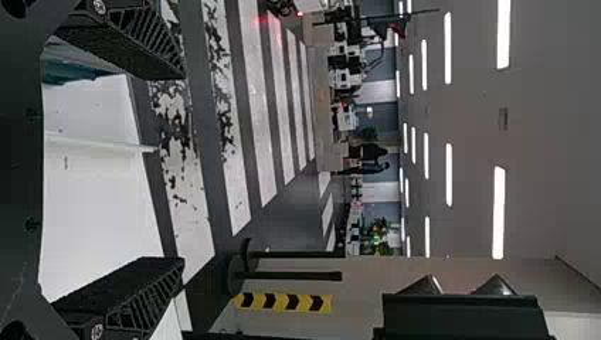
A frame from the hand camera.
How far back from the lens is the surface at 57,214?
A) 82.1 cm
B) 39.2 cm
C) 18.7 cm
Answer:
B
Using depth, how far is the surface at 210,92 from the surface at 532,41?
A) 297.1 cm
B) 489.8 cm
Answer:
A
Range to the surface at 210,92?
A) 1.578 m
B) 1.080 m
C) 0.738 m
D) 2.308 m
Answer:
D
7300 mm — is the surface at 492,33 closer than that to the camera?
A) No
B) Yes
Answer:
B
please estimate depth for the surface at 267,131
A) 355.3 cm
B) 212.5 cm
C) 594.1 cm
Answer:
A
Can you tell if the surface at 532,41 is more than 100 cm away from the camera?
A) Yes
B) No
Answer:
A
